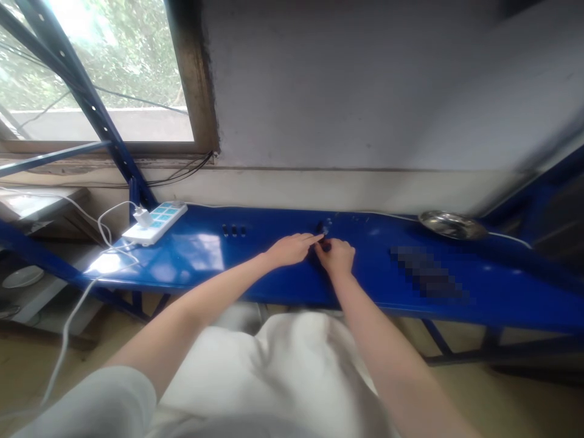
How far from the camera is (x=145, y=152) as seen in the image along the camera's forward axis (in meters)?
0.51

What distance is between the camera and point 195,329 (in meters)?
0.23

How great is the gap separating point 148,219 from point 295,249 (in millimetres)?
437

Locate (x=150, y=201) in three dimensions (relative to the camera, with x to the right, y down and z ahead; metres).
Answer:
(-0.517, -0.086, 0.603)

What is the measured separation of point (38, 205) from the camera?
42.8cm

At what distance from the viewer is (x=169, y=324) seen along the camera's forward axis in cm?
19.0

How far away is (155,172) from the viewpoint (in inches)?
21.68

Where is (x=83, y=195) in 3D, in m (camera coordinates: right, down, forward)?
(-0.799, -0.124, 0.569)

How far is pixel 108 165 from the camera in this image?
0.52 m

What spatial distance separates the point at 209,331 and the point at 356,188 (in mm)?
669

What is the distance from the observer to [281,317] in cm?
37.1

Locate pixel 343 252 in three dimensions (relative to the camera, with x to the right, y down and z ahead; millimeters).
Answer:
(108, 98, 462)

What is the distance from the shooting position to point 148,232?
45.6 centimetres

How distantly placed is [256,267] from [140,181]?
55.3 centimetres

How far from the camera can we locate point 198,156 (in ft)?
1.79
